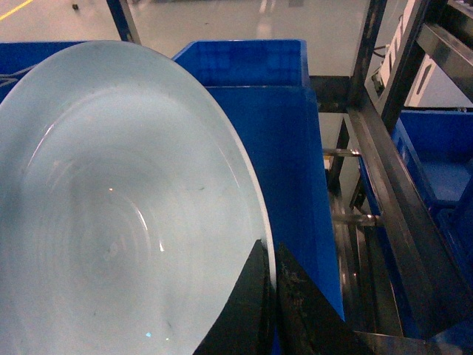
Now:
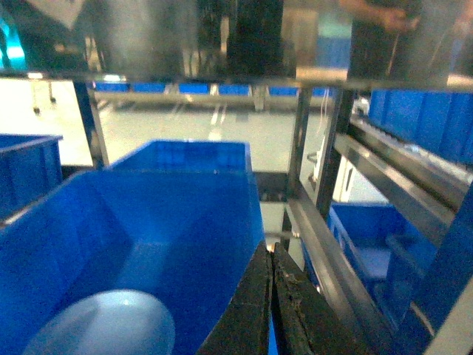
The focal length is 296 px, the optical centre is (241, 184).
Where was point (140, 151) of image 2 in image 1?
[180, 57]
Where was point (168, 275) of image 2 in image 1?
hidden
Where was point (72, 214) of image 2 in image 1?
hidden
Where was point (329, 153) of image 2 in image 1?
[408, 51]
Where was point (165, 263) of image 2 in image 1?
hidden
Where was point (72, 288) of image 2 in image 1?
hidden
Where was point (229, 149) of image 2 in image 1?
[281, 49]
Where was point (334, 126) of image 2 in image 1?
[422, 14]
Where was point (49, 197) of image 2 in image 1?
hidden
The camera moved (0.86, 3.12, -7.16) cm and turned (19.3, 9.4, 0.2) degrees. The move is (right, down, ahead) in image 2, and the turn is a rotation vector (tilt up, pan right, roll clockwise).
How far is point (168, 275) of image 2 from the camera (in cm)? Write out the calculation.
Match in image 1: hidden, so can't triangulate
Depth ≈ 54.1 cm
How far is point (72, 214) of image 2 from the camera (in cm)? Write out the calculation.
Match in image 1: hidden, so can't triangulate
Depth ≈ 51.2 cm
